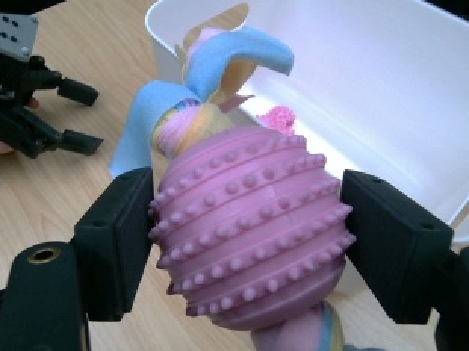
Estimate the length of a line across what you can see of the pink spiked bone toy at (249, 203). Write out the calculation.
Real size ≈ 4.8 cm
Edge pixels: (153, 240), (327, 174)
Apparent size = √((327 − 153)² + (240 − 174)²) = 186 px
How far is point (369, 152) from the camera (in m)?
0.348
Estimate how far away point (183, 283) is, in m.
0.079
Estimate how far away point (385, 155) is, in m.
0.342
